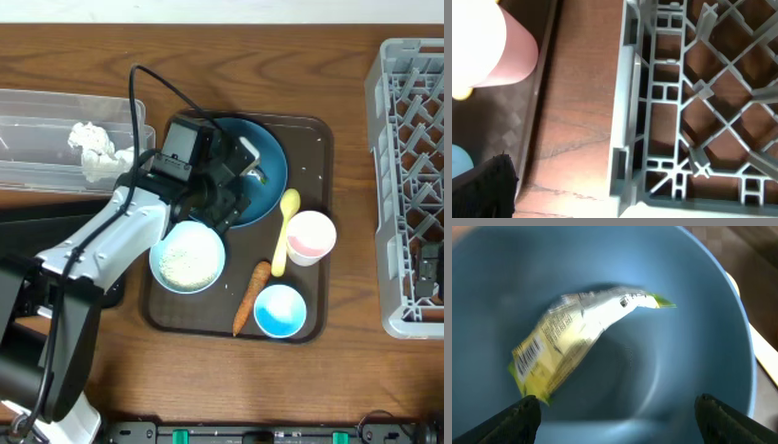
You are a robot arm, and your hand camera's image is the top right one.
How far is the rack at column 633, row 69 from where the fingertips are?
Something like 0.118 meters.
